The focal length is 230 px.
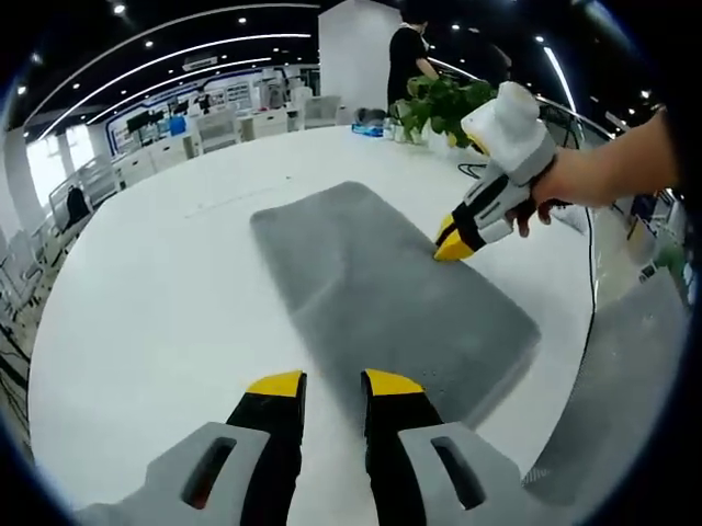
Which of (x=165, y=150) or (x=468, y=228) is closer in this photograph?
(x=468, y=228)

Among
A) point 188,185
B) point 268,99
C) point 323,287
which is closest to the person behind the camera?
point 323,287

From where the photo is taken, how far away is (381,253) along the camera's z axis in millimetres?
277

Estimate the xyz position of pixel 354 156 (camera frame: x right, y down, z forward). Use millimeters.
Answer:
(30, -307, 593)

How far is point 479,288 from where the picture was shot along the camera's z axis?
23.0cm

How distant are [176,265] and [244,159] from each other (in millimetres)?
490

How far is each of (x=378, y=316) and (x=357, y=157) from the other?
20.14 inches

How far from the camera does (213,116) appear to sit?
6.139ft

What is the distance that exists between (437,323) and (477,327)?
0.044 meters

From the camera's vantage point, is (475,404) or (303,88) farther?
(303,88)

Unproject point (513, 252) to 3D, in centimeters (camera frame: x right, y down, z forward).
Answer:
(26.6, -2.3, 29.2)

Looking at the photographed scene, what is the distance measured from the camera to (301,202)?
0.374 m

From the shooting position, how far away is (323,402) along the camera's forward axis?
154 millimetres

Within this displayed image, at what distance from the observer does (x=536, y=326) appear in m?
0.190

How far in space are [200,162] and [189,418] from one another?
841 mm

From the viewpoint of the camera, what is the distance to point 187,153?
1847 mm

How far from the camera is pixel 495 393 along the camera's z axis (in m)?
0.146
